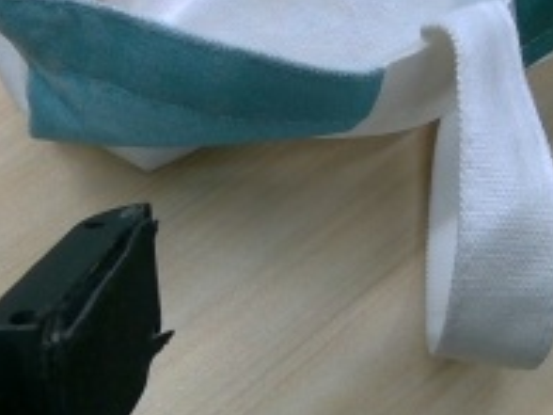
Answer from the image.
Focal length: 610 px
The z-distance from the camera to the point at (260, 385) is 174 mm.
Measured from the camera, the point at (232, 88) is 143 mm away.
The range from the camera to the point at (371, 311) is 180 mm.
